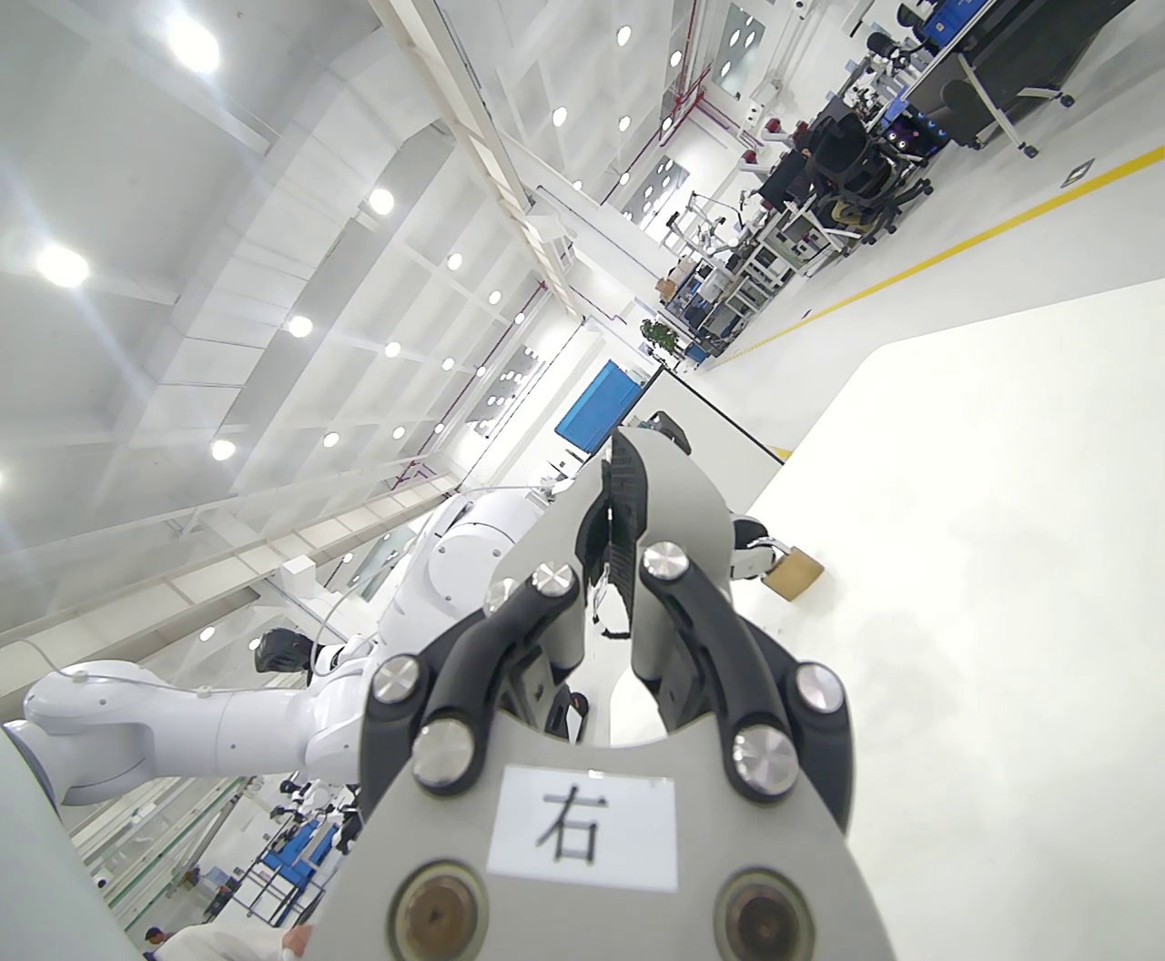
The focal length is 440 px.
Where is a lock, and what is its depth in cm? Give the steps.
Position in the image: (795, 573)
Opposite edges: (767, 585), (794, 546)
Size in the image = sqrt((794 - 767)^2 + (585 - 546)^2) = 47 px
Physical size ≈ 4.1 cm
Distance from the camera = focal length * physical size / size in the image = 440 * 4.1 / 47 = 38.4 cm
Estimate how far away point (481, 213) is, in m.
5.237
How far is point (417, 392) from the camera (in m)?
6.299
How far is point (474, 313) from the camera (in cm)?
625.2
